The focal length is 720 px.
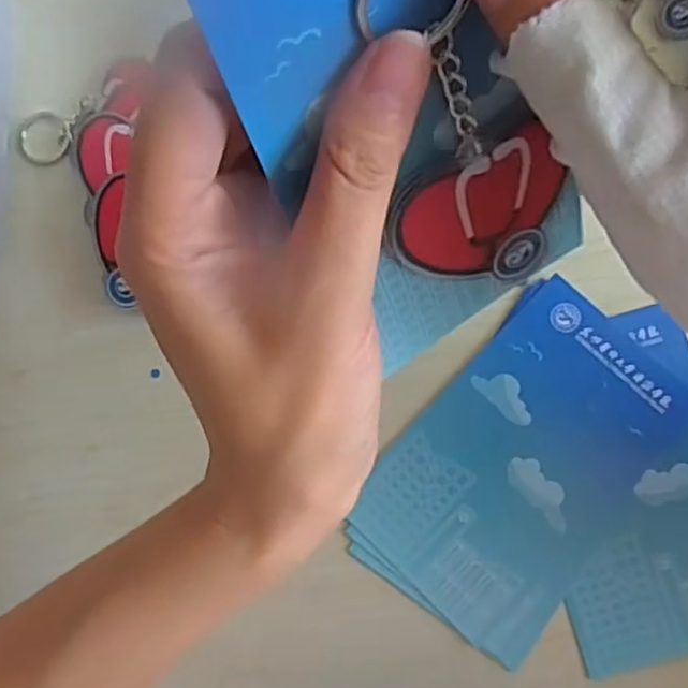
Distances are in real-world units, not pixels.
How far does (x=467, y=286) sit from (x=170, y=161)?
0.097 m

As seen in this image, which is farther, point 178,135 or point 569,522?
point 569,522

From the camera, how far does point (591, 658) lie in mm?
277

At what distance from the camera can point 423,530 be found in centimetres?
29.1

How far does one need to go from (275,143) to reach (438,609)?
206 millimetres

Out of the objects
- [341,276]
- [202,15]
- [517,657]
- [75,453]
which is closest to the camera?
[202,15]

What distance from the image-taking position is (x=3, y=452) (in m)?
0.319

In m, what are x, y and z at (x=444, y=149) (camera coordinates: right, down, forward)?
(0.024, -0.046, 0.171)

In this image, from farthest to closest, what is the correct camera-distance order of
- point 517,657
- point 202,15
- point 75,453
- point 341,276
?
point 75,453 → point 517,657 → point 341,276 → point 202,15

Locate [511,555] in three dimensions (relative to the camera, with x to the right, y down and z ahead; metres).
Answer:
(0.067, 0.085, 0.286)

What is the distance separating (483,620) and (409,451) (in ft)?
0.239

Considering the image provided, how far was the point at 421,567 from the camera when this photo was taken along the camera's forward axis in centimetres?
28.9

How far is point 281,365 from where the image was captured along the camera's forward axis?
15.6cm

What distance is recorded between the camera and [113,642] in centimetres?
19.7

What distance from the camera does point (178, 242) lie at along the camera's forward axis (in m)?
0.154

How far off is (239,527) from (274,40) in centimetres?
11.3

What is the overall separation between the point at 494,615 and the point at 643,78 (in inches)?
8.55

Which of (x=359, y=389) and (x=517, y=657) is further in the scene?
(x=517, y=657)

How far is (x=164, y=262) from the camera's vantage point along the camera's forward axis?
154 millimetres

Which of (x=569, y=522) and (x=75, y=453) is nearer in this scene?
(x=569, y=522)

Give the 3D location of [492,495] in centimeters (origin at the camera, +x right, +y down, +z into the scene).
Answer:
(6.0, 6.2, 29.1)

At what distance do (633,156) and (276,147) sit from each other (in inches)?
2.78

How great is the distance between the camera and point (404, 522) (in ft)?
0.959
